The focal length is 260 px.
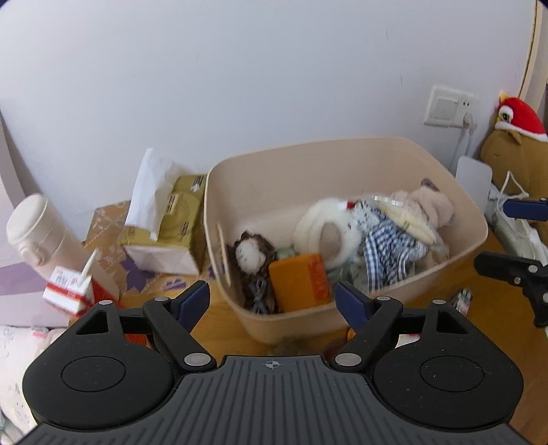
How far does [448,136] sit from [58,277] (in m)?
0.651

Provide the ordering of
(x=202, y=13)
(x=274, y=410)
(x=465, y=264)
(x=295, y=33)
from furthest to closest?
(x=465, y=264) → (x=295, y=33) → (x=202, y=13) → (x=274, y=410)

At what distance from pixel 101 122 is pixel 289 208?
0.968 feet

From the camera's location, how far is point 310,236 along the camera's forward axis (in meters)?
0.251

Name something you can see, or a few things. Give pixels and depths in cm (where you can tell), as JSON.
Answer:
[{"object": "desk", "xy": [219, 325], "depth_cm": 25.1}, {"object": "orange block", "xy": [298, 284], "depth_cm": 22.2}, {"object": "cream bottle", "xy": [34, 233]}, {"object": "beige plush", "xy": [431, 205], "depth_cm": 23.8}, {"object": "tissue box", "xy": [171, 236], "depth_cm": 25.3}, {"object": "beige bin", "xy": [376, 145], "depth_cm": 29.7}]

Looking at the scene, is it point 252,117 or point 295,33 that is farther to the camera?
point 252,117

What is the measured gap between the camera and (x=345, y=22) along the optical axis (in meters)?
0.243

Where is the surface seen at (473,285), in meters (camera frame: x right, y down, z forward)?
(0.272, 0.082, 0.263)

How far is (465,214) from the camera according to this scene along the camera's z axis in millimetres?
226

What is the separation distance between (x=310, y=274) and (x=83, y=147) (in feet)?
1.192

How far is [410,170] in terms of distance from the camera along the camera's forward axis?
0.993 ft

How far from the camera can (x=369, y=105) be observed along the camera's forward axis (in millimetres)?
350

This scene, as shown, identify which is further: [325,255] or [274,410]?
[325,255]

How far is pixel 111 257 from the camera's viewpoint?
30.6cm

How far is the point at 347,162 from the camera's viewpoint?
30.4 centimetres

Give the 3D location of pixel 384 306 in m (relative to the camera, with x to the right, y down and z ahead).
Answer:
(0.043, 0.032, 0.089)

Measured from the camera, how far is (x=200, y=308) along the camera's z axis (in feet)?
0.389

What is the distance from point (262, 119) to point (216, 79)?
8.8 centimetres
